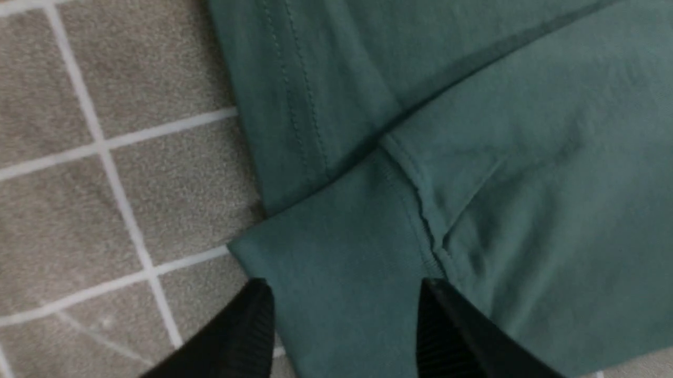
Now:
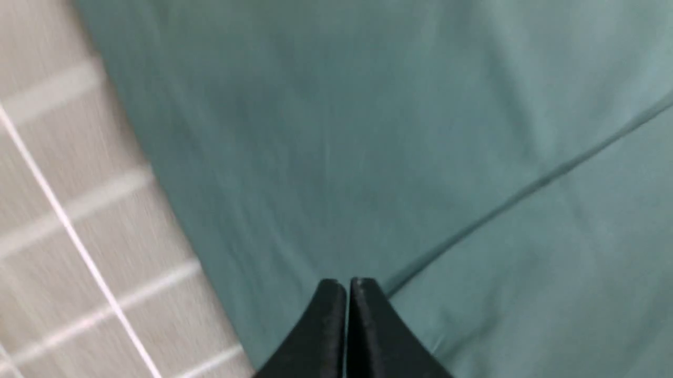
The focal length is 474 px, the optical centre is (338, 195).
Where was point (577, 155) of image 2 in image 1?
out of view
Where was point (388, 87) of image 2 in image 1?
out of view
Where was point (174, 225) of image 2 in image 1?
out of view
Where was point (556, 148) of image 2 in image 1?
out of view
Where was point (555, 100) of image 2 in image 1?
out of view
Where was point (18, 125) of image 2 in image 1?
out of view
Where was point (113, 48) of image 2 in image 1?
out of view
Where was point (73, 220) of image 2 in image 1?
out of view
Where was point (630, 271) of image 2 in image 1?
out of view
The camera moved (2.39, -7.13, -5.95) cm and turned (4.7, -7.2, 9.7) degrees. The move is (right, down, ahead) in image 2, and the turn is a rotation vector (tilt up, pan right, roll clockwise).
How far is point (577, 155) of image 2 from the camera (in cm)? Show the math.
Match in image 1: out of view, so can't triangulate
Estimated depth: about 20.8 cm
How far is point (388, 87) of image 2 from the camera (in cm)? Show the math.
Match in image 1: out of view, so can't triangulate
Estimated depth: about 19.5 cm
